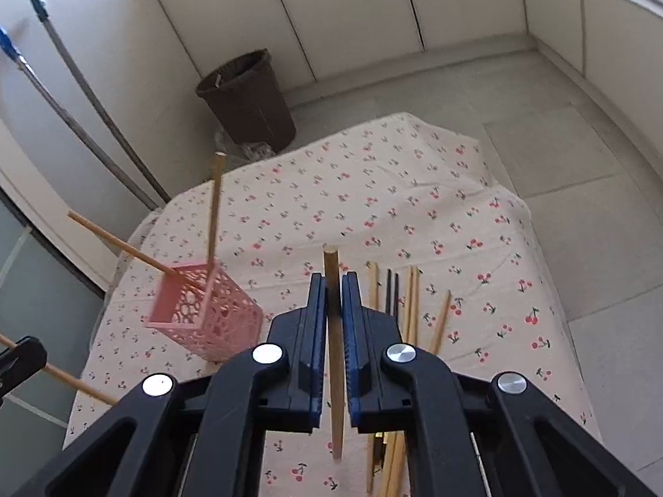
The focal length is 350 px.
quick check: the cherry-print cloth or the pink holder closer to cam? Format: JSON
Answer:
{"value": "pink holder"}
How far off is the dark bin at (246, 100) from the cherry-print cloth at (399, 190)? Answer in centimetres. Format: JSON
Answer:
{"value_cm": 69.8}
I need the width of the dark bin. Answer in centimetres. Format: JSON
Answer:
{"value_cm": 21.6}
